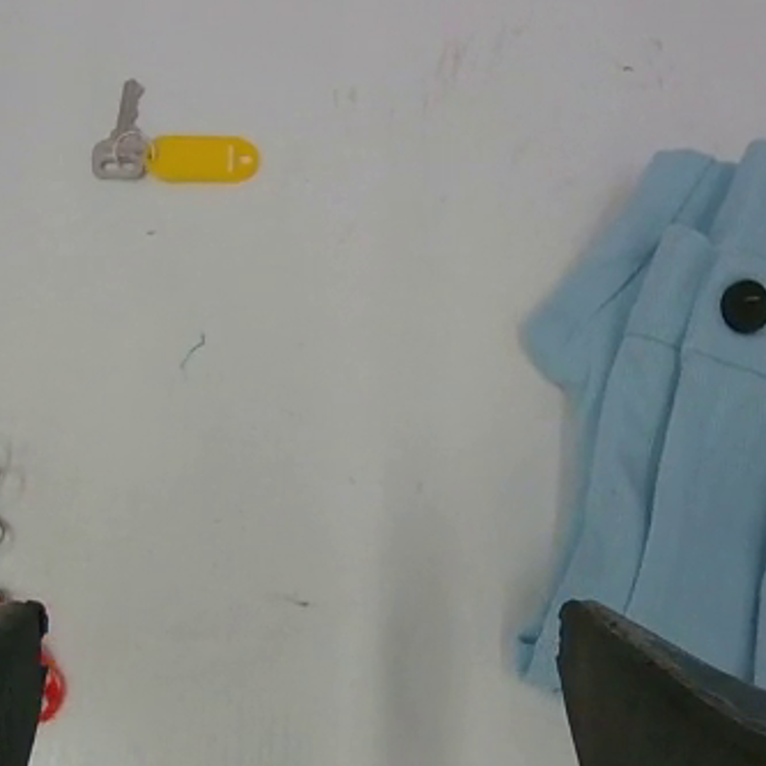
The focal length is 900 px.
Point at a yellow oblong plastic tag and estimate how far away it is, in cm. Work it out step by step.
Position in the image: (178, 157)
Edges: (148, 159), (258, 159)
Apparent size = 258 - 148 = 110 px
True size: about 4.7 cm
Distance = focal length * true size / apparent size = 900 * 4.7 / 110 = 38.5 cm
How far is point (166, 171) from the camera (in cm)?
37.9
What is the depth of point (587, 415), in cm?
33.6
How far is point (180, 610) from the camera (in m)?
0.33
